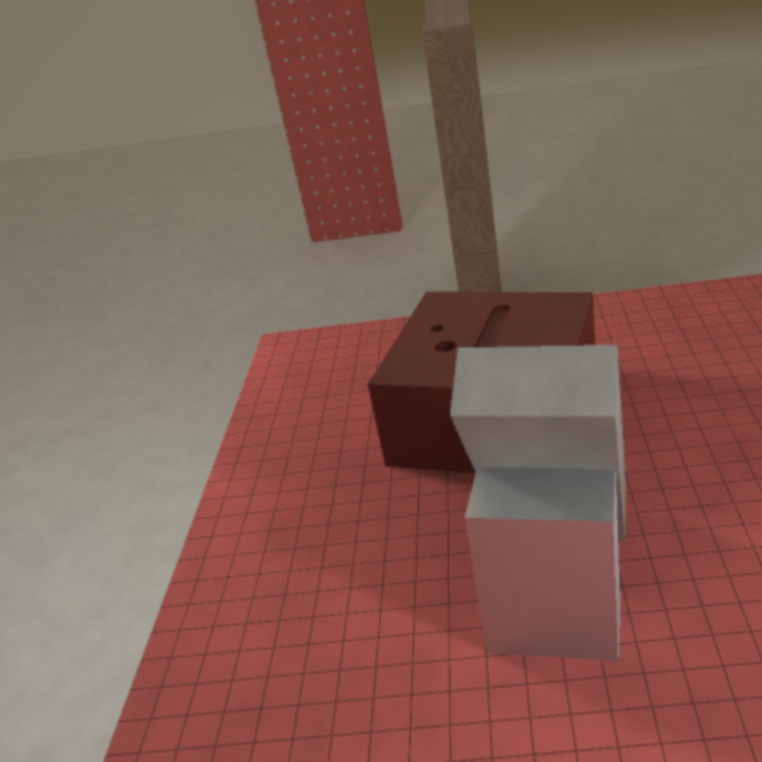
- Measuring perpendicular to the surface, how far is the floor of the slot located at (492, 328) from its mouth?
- ~0.5 cm
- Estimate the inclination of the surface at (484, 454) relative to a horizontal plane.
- ~62°
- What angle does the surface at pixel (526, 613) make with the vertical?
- ~0°
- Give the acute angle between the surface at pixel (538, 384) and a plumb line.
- ~62°
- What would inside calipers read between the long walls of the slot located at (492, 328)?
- ~1.6 cm
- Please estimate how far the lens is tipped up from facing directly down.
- ~59°
